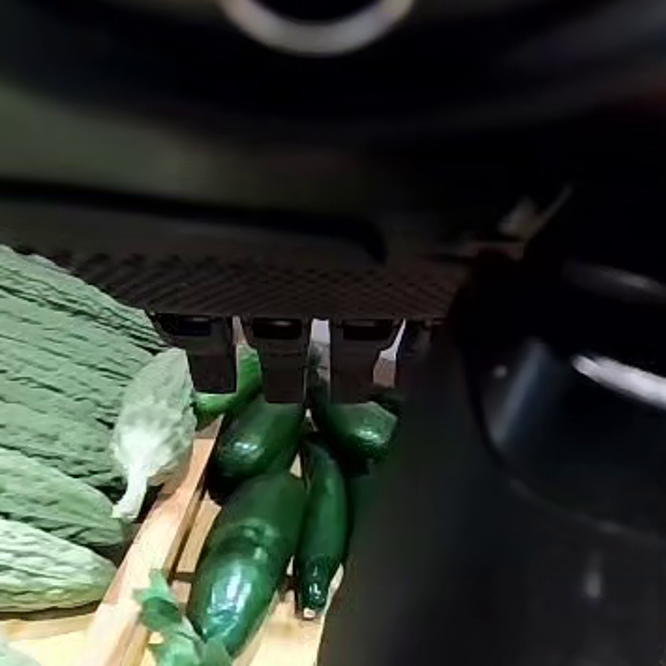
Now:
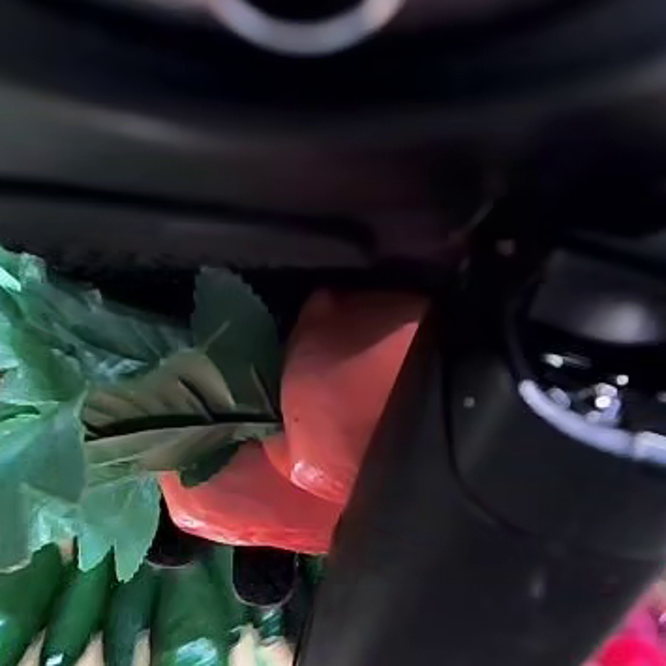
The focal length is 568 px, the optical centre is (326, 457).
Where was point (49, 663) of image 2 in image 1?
[310, 577]
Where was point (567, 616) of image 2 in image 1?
on the gripper
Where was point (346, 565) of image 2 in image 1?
on the gripper
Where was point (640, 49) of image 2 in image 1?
on the gripper
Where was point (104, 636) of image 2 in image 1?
[351, 559]
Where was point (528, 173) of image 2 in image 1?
on the gripper
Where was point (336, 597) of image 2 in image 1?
on the gripper
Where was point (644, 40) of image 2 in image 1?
on the gripper
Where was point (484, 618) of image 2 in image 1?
on the gripper
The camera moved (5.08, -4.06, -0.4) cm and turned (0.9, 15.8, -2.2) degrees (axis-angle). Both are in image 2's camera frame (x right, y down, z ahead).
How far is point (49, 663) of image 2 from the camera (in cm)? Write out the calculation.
Same point in image 1: (310, 577)
Lens distortion: small
Without the rotation = (310, 577) rotated by (-0.9, -15.8, 2.2) degrees = (142, 589)
Disparity in x = 142 − 49 = 93 px
Pixels from centre = 142 − 326 = -184 px
Depth = (focal length × move right − pixels from centre × move ahead) / disparity = (568 × 5.08 − (-184) × (-0.4)) / 93 = (2885.44 − 73.6) / 93 = 2811.84 / 93 = 30.2 cm
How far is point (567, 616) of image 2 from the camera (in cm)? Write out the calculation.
Same point in image 1: it moves with the camera, so can't triangulate
Depth by eye ≈ 6.2 cm
